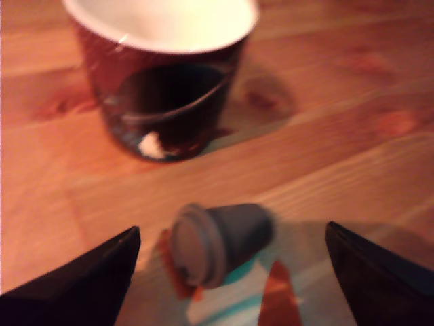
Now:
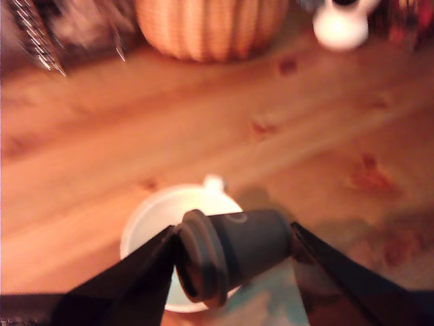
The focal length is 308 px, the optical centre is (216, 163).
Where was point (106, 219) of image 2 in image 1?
[42, 46]
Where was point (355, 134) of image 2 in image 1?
[345, 25]
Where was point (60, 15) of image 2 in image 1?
out of view
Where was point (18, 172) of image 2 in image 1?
out of view
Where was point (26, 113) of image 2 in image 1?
out of view
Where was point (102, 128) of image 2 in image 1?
out of view
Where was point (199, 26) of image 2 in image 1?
out of view
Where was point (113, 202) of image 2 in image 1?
[55, 33]
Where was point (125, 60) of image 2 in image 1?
out of view
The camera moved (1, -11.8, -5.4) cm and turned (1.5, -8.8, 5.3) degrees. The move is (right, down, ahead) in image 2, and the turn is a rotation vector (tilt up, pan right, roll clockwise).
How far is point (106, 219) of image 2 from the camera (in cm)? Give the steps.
In image 1: (42, 46)
Lens distortion: small
Corrected for the turn = (42, 46) rotated by (-1.5, 8.8, -5.3) degrees = (92, 76)
Parallax in y = 76 - 219 = -143 px
Pixels from centre = 76 - 163 = -87 px
Depth = (focal length × move down - pixels from centre × move ahead) / parallax = (308 × (-11.8) - (-87) × (-5.4)) / (-143) = (-3634.4 - 469.8) / (-143) = -4104.2 / (-143) = 28.7 cm
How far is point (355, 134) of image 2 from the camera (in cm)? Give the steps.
In image 1: (345, 25)
Lens distortion: small
Corrected for the turn = (345, 25) rotated by (-1.5, 8.8, -5.3) degrees = (388, 10)
Parallax in y = 10 - 134 = -124 px
Pixels from centre = 10 - 163 = -153 px
Depth = (focal length × move down - pixels from centre × move ahead) / parallax = (308 × (-11.8) - (-153) × (-5.4)) / (-124) = (-3634.4 - 826.2) / (-124) = -4460.6 / (-124) = 36.0 cm
